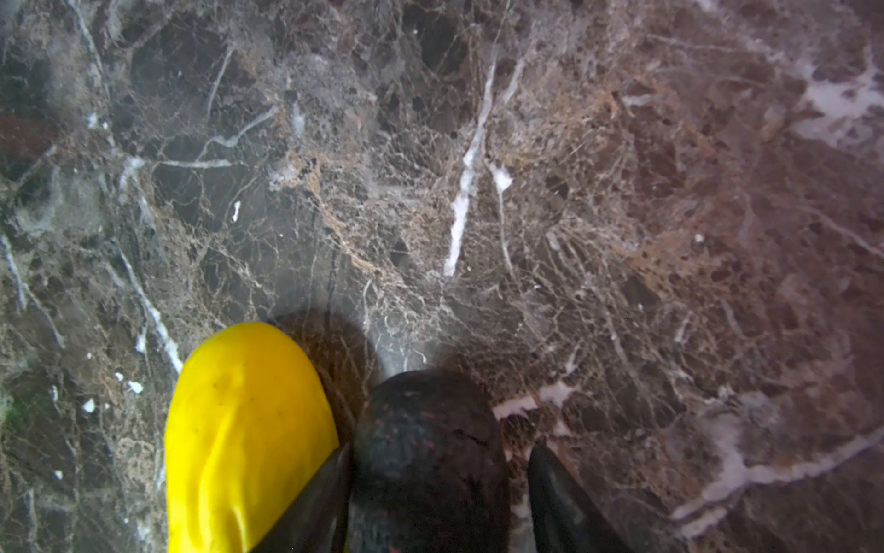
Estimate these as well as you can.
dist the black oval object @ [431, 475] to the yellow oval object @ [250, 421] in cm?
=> 5.6 centimetres
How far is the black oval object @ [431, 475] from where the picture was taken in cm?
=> 7.9 centimetres
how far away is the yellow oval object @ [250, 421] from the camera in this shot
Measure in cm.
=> 9.2 centimetres
